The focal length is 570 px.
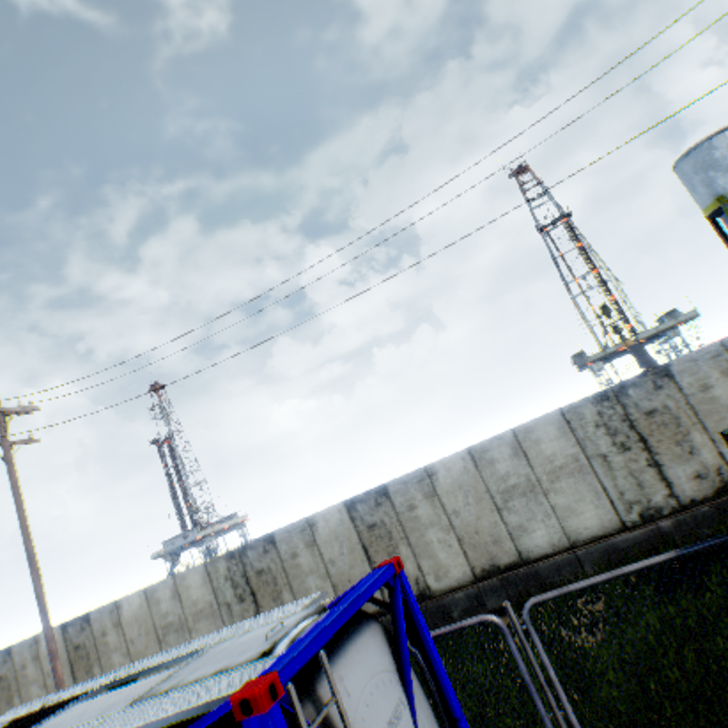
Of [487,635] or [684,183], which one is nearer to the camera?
[487,635]

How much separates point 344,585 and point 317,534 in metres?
1.45

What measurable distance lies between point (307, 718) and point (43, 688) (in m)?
19.7

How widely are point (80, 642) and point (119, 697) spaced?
16.0 meters

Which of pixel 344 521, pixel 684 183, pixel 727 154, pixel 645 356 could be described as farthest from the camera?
pixel 645 356

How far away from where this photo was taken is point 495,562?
47.6 feet

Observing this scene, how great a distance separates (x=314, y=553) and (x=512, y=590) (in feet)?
17.0

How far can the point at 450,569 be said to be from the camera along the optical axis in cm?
1483

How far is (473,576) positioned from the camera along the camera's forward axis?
14.6 meters

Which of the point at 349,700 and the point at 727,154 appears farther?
the point at 727,154

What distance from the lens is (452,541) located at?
48.7 feet

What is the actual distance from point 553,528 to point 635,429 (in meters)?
2.97

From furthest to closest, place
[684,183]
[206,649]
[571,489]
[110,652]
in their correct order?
[684,183]
[110,652]
[571,489]
[206,649]

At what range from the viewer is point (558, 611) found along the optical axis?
1265 centimetres

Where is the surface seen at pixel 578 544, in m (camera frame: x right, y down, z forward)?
(4.84, 4.07, 13.91)

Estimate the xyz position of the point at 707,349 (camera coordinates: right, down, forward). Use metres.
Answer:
(7.54, -0.38, 13.18)

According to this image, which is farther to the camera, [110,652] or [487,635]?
[110,652]

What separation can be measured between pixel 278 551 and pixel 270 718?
529 inches

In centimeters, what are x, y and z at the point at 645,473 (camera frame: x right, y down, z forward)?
(623, 238, 1351)

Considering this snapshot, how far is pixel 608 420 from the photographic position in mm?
13780

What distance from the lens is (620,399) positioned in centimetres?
1371

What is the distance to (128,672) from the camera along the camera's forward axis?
661 cm

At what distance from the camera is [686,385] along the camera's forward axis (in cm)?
1330
